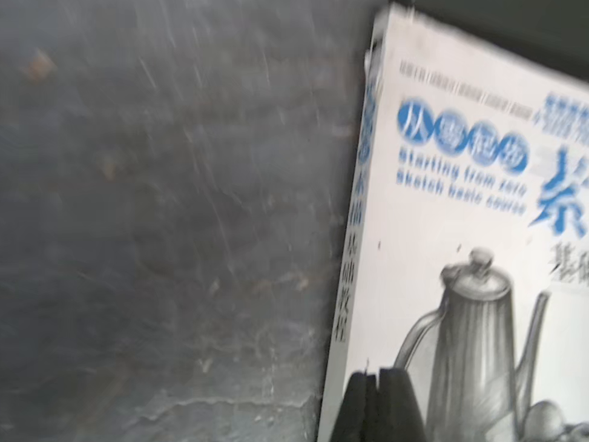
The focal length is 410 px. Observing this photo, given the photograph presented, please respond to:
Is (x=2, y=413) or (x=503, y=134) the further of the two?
(x=503, y=134)

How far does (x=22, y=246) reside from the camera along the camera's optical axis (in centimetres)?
14.5

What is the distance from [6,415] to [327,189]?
0.12 m

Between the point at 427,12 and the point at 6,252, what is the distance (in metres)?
0.17

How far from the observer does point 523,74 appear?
0.605ft

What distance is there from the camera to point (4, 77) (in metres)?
0.15

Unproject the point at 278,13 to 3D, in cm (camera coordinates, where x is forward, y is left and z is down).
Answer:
(17.0, 0.6, -8.4)

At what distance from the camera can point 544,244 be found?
180mm

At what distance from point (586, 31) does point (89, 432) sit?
0.887 ft

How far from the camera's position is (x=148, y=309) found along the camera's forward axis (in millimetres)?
151

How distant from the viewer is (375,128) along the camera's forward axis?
0.16 metres

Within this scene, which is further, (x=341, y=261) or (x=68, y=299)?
(x=341, y=261)

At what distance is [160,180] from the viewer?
15.5 cm

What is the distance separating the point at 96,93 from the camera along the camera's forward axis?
0.499 feet

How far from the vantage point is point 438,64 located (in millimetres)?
168

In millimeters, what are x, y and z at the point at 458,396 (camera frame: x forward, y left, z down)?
(162, -66, 65)

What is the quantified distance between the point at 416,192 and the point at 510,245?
0.179 ft

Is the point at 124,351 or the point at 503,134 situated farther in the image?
the point at 503,134

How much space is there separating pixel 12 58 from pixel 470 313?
7.33 inches

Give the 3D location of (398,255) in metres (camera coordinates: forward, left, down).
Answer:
(0.158, -0.042, 0.012)

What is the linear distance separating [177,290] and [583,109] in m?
0.22
